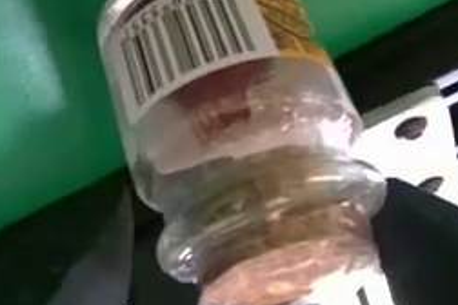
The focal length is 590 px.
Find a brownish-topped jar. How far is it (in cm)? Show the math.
Pixel: (238, 135)
Opposite edges: (129, 164), (347, 94)
Span in the image = √((347 - 129)² + (164 - 94)²) = 229 px
Physical span ≈ 4.0 cm
Distance from the camera = focal length × physical span / span in the image = 590 × 4.0 / 229 = 10.3 cm
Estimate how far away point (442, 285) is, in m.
0.081
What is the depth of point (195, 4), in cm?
10.4
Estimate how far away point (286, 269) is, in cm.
9.5
